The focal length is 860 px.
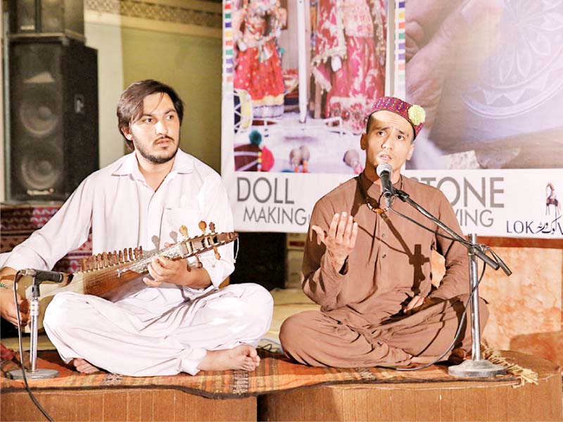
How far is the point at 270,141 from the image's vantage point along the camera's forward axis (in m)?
5.15

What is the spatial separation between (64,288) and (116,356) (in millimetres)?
444

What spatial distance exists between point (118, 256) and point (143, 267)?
16 centimetres

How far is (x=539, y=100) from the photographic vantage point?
4414 millimetres

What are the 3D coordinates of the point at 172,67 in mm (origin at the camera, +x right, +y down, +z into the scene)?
(-1071, -1418, 8477)

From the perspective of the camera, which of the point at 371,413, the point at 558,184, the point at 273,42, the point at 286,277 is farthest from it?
the point at 286,277

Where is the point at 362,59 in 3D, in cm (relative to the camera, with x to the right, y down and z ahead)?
(46, -86, 487)

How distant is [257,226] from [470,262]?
1740 mm

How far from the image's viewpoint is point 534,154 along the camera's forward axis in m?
4.42

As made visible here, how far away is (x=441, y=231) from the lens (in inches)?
167

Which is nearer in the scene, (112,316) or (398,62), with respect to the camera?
(112,316)

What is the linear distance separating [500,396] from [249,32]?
268 cm

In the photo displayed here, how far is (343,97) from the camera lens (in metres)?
4.95

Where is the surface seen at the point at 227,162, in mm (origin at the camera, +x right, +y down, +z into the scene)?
(-332, -302, 5309)

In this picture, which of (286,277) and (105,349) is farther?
(286,277)

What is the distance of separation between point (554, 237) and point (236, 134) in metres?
1.99

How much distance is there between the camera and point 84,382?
3779 mm

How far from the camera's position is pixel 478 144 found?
4.59 meters

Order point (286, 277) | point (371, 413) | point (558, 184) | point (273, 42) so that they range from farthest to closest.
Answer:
point (286, 277) → point (273, 42) → point (558, 184) → point (371, 413)

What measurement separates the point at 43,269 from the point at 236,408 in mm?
1218

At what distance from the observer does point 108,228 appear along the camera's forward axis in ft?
14.1

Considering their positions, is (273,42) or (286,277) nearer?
(273,42)

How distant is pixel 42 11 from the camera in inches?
253
